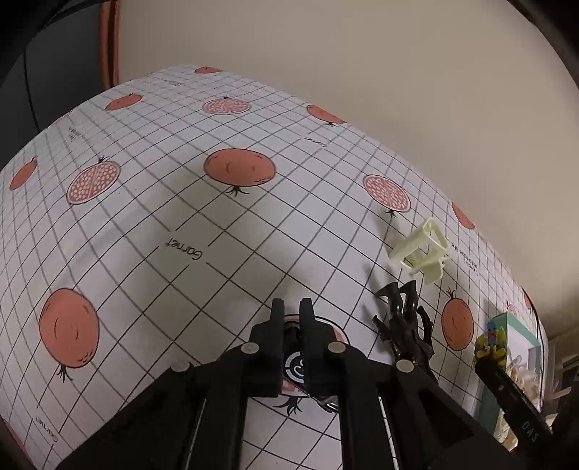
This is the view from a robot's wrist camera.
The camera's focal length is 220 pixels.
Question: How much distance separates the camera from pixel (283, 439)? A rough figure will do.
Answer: 0.10 m

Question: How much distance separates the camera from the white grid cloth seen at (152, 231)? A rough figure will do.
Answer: 0.15 m

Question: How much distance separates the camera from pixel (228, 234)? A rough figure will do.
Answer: 0.17 m

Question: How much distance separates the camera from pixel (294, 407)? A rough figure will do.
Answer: 0.12 m

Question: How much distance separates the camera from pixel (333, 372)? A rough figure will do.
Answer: 0.07 m

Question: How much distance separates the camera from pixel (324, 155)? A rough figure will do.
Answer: 0.25 m

